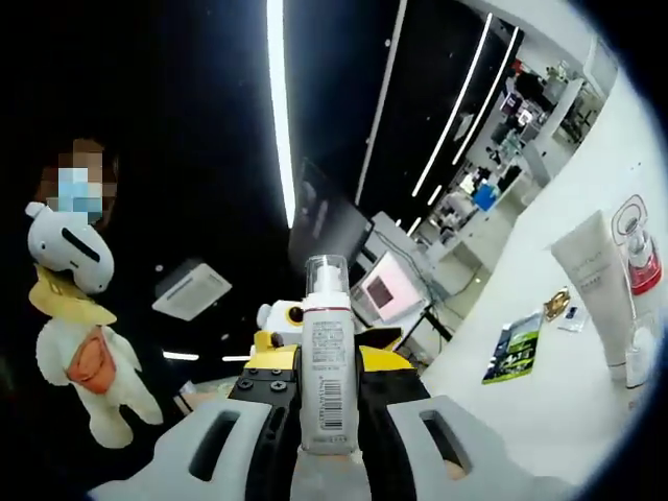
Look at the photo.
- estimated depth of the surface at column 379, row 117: 262 cm.
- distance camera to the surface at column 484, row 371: 31 cm.
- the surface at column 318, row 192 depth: 78 cm.
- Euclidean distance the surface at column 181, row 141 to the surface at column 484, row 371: 220 cm.
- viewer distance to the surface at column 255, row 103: 156 cm.
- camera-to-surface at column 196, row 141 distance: 147 cm.
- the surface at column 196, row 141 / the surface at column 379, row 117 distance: 235 cm.
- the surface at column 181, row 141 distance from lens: 136 cm.
